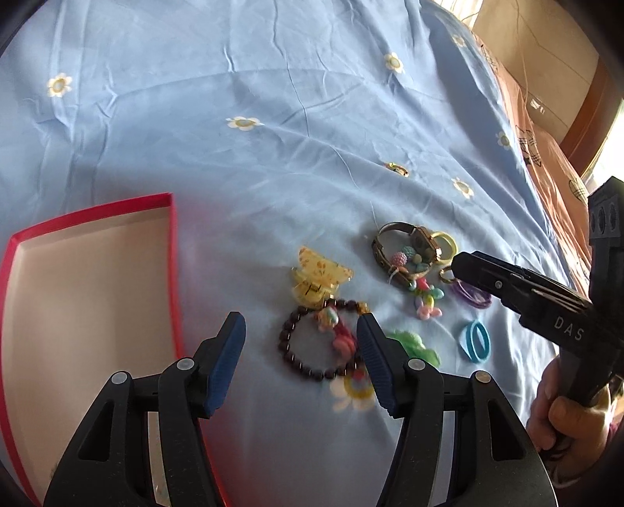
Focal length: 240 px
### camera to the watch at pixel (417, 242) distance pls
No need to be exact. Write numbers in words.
twenty-one centimetres

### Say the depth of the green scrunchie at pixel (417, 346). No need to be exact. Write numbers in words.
fifteen centimetres

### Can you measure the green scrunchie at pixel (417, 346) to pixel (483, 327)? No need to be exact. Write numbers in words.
nine centimetres

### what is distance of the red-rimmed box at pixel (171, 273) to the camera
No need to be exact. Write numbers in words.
fourteen centimetres

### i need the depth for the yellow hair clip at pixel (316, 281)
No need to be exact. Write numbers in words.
sixteen centimetres

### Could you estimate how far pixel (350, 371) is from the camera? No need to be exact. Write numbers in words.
fifteen centimetres

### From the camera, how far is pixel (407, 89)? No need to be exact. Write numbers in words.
thirty-five centimetres

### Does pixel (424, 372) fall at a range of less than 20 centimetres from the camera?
yes

